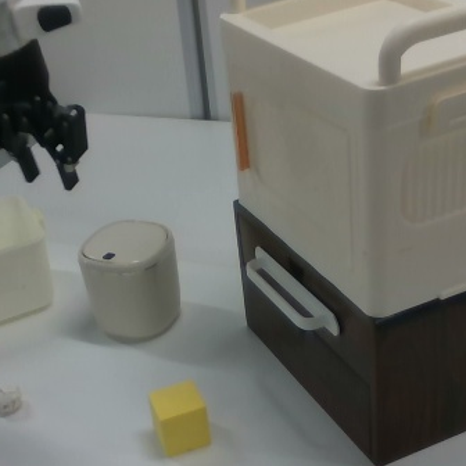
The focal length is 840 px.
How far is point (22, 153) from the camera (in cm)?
94.7
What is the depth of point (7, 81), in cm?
82.9
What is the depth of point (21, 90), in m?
0.839
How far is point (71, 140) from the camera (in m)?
0.875
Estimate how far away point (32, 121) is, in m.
0.877
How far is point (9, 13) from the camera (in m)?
0.785
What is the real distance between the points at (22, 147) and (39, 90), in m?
0.108
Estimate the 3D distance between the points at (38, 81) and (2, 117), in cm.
6.7
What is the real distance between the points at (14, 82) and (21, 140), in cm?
12.1
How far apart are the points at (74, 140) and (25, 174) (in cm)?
10.6
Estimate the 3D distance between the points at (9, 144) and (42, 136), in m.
0.062
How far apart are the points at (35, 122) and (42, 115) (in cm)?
1.4
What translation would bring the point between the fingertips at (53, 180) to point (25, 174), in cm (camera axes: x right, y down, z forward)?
-3.1, -0.7, -0.3
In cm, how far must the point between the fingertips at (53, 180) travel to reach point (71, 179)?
3.9
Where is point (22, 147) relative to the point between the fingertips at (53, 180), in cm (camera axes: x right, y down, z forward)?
-3.2, -3.5, -1.4
